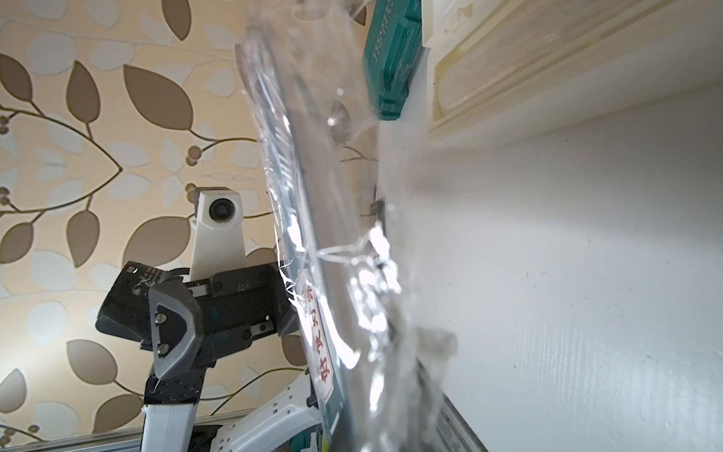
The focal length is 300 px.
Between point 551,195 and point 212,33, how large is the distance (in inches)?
30.07

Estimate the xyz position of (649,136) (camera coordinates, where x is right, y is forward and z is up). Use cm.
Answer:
(16.8, 16.2, 4.8)

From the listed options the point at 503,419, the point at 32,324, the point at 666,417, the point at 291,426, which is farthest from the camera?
the point at 32,324

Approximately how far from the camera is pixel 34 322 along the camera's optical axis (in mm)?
665

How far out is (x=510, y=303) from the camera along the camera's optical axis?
26.7cm

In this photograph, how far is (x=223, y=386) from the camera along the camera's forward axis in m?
0.784

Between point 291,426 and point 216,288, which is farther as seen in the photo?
point 291,426

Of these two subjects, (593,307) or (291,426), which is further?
(291,426)

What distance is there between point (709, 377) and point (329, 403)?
19.4cm

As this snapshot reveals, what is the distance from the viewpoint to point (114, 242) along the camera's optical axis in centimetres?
68.0

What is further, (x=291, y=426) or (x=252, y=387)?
(x=252, y=387)

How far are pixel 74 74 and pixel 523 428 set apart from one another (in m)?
0.928

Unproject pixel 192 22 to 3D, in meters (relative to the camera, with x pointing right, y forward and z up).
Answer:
(-0.373, 0.657, 0.422)

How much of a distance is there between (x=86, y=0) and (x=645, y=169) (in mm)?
934

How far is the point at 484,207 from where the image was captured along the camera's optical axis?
29.8 centimetres

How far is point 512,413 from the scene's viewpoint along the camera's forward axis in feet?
0.876

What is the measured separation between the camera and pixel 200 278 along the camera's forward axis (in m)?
0.302

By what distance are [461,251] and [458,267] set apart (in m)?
0.019

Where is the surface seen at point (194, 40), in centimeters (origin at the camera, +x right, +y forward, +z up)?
(-37.2, 66.4, 38.9)

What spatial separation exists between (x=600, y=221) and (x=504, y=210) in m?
0.086

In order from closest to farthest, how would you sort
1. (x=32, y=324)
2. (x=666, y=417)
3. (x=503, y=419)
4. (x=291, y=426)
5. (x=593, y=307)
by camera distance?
(x=666, y=417) < (x=593, y=307) < (x=503, y=419) < (x=291, y=426) < (x=32, y=324)

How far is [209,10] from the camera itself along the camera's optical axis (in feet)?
2.169

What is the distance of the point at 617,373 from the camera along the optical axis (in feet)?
0.599
